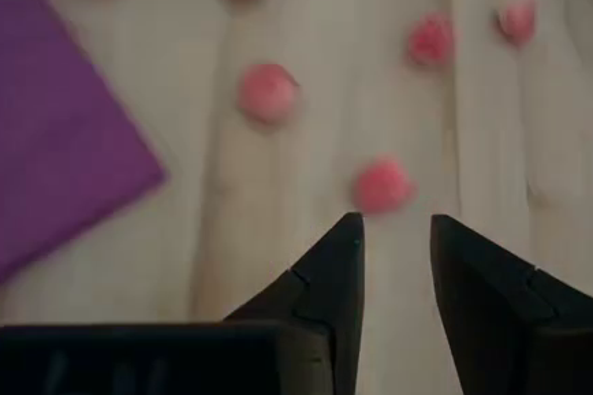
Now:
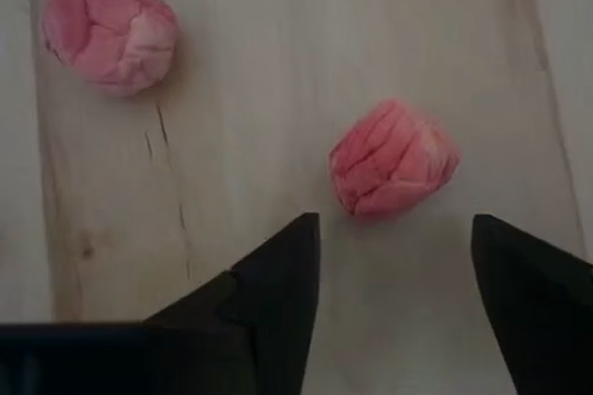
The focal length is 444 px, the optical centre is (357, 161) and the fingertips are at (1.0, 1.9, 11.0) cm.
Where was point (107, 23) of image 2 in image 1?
[277, 85]
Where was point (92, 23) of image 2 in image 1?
[268, 83]
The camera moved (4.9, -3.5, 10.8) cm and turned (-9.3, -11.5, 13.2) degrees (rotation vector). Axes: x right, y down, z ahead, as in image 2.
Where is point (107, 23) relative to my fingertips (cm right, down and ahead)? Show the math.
Match in image 1: (277, 85)
Lens distortion: small
Corrected for the turn = (277, 85) rotated by (9.3, 11.5, -13.2) degrees = (341, 22)
Shift in x = 341 − 107 = 234 px
Pixels from centre = 341 − 357 = -16 px
Depth = (focal length × move right − pixels from centre × move ahead) / shift = (444 × 4.9 − (-16) × 10.8) / 234 = (2175.6 − (-172.8)) / 234 = 2348.4 / 234 = 10.0 cm
Right of the camera = (x − centre x) × depth / focal length = (107 − 357) × 10.0 / 444 = -5.6 cm
Down from the camera = (y − centre y) × depth / focal length = (23 − 161) × 10.0 / 444 = -3.1 cm
From the fingertips = (right, down, depth) − fingertips = (-5.6, -3.1, 10.0) − (1.0, 1.9, 11.0) = (-6.6, -5.0, -1.0) cm
Is that point where the fingertips would close? no
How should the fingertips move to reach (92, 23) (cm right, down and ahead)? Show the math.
Match in image 1: (268, 83)
Lens distortion: small
Corrected for the turn = (268, 83) rotated by (9.3, 11.5, -13.2) degrees = (332, 22)
Shift in x = 332 − 92 = 240 px
Pixels from centre = 332 − 357 = -25 px
Depth = (focal length × move right − pixels from centre × move ahead) / shift = (444 × 4.9 − (-25) × 10.8) / 240 = (2175.6 − (-270)) / 240 = 2445.6 / 240 = 10.2 cm
Right of the camera = (x − centre x) × depth / focal length = (92 − 357) × 10.2 / 444 = -6.1 cm
Down from the camera = (y − centre y) × depth / focal length = (23 − 161) × 10.2 / 444 = -3.2 cm
From the fingertips = (right, down, depth) − fingertips = (-6.1, -3.2, 10.2) − (1.0, 1.9, 11.0) = (-7.1, -5.1, -0.8) cm
Is that point where the fingertips would close? no
